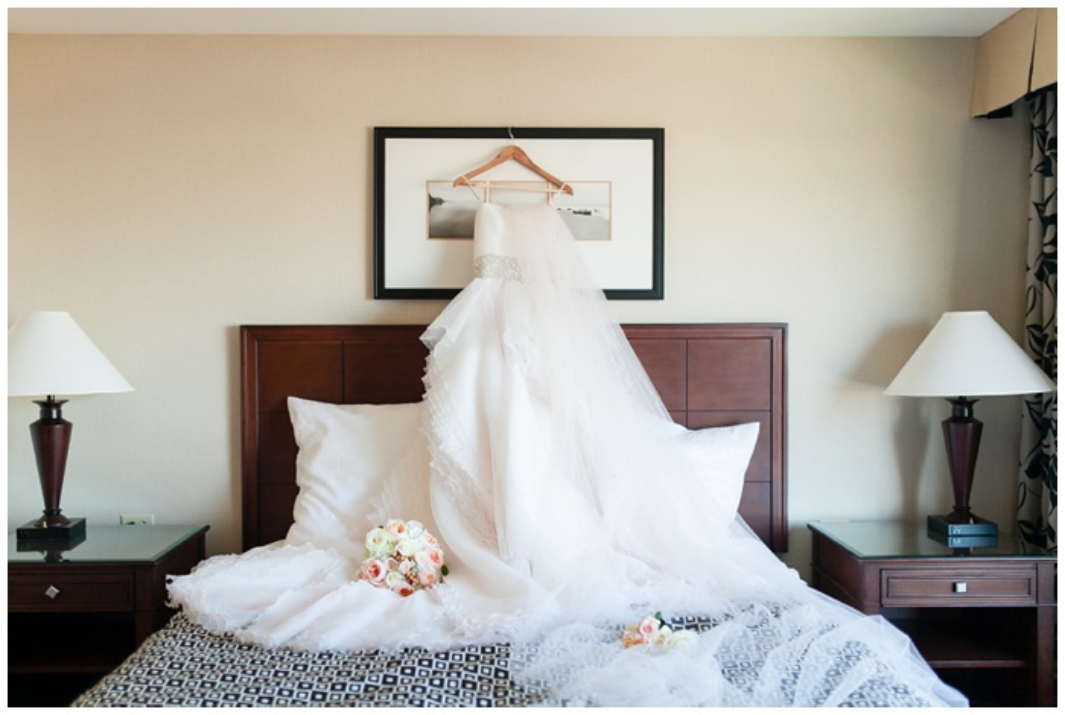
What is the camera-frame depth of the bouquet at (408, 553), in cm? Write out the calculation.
Edge pixels: (357, 571), (448, 571)
Physical span parallel to the image plane ≈ 25.9 cm
Apparent span = 448 - 357 = 91 px
Focal length ≈ 800 px
Depth = focal length × physical span / apparent span = 800 × 25.9 / 91 = 227.7 cm
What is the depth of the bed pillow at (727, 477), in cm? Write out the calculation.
Edge pixels: (729, 425), (729, 519)
Physical span parallel to the image plane ≈ 33.1 cm
Apparent span = 519 - 425 = 94 px
Depth = focal length × physical span / apparent span = 800 × 33.1 / 94 = 281.7 cm
